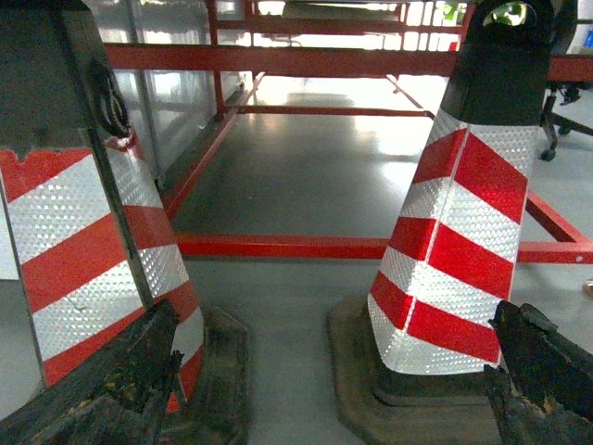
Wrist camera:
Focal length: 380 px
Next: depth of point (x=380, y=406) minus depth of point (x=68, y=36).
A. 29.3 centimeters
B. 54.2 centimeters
A
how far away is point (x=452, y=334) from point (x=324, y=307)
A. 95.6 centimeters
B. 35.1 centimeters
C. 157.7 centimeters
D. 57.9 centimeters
B
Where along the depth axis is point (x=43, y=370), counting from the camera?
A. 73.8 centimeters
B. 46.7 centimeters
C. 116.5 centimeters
B
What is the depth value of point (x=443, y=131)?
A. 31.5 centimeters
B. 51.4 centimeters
B
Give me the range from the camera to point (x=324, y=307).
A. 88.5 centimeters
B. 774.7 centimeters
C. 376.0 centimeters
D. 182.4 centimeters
A
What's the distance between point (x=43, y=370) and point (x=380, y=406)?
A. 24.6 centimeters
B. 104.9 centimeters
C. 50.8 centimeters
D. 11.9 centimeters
C
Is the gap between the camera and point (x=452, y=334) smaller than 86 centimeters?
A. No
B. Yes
B
